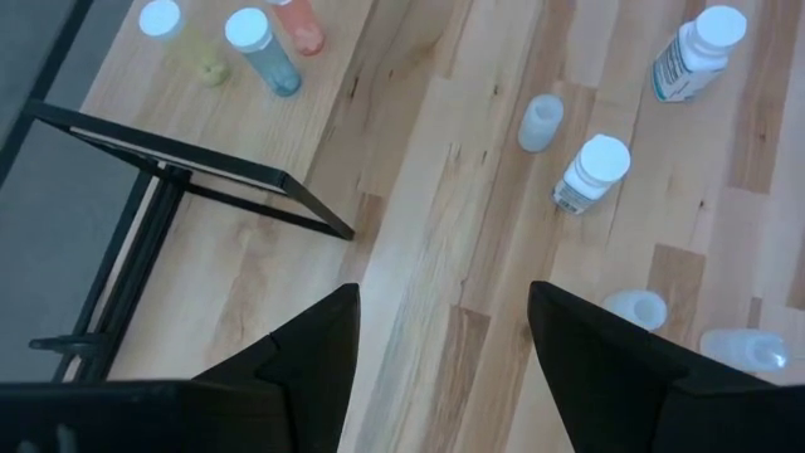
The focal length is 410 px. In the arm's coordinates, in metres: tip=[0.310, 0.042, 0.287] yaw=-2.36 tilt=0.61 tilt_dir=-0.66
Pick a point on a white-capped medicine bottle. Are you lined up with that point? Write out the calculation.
White-capped medicine bottle: pixel (692, 62)
Where the gripper would land, going straight down: (446, 328)
Offset right in the picture ≈ 0.228 m
Offset up in the picture ≈ 0.229 m
Picture right, in the arm's axes = (cos(yaw), sin(yaw)) = (cos(-2.36), sin(-2.36)) = (-0.710, -0.704)
Picture up, in the arm's axes = (-sin(yaw), cos(yaw)) = (0.704, -0.710)
Move = offset right × picture right + offset up × picture up = 0.228 × (-0.710, -0.704) + 0.229 × (0.704, -0.710) = (-0.001, -0.323) m
New position = tip + move = (0.310, 0.042) + (-0.001, -0.323) = (0.309, -0.281) m
Length of the move = √((-0.001)² + (-0.323)²) = 0.323 m
Lined up (within 0.02 m)? 0.323 ≥ 0.02, so no
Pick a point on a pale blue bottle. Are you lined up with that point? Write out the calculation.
Pale blue bottle: pixel (249, 37)
Where the gripper would land, going straight down: (446, 328)
Offset right in the picture ≈ -0.112 m
Offset up in the picture ≈ 0.166 m
Picture right, in the arm's axes = (cos(yaw), sin(yaw)) = (cos(-2.36), sin(-2.36)) = (-0.710, -0.704)
Picture up, in the arm's axes = (-sin(yaw), cos(yaw)) = (0.704, -0.710)
Move = offset right × picture right + offset up × picture up = -0.112 × (-0.710, -0.704) + 0.166 × (0.704, -0.710) = (0.196, -0.039) m
New position = tip + move = (0.310, 0.042) + (0.196, -0.039) = (0.506, 0.003) m
Length of the move = √(0.196² + (-0.039)²) = 0.200 m
Lined up (within 0.02 m)? 0.200 ≥ 0.02, so no
